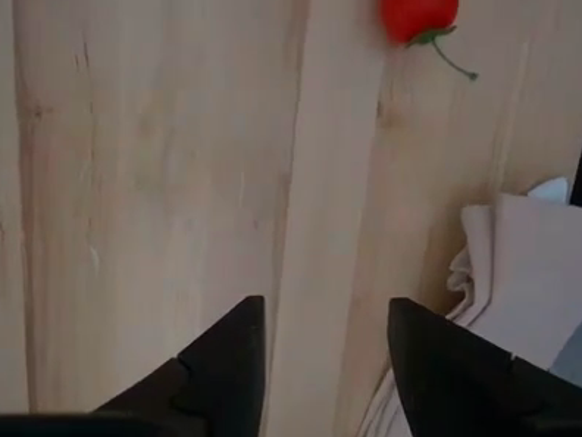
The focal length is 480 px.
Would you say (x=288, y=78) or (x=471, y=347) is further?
(x=288, y=78)

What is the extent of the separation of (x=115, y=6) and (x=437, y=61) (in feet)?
0.58

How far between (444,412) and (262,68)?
214 mm

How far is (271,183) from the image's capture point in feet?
0.88

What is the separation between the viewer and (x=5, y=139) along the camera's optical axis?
0.748 feet

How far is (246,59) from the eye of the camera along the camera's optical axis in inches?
9.91

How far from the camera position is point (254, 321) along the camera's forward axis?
0.296ft

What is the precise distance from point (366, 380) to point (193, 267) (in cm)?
14.2

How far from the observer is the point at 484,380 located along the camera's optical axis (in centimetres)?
6.7

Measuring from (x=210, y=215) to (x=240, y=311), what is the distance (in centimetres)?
17.1

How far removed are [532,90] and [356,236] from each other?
5.67 inches

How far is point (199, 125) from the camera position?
0.25 m

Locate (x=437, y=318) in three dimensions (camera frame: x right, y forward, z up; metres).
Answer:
(0.029, 0.092, -0.020)

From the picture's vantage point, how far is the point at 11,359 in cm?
24.9

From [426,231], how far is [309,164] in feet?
0.30

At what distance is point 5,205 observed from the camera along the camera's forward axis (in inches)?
9.20

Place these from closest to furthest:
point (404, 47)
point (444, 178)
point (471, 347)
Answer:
point (471, 347), point (404, 47), point (444, 178)

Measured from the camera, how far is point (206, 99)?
0.821 feet

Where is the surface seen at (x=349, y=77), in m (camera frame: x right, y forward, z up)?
(0.032, 0.268, 0.078)

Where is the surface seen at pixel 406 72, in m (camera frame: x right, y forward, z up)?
(0.066, 0.277, 0.083)

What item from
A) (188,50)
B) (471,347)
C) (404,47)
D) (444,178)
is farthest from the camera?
(444,178)

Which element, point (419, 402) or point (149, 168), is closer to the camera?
point (419, 402)
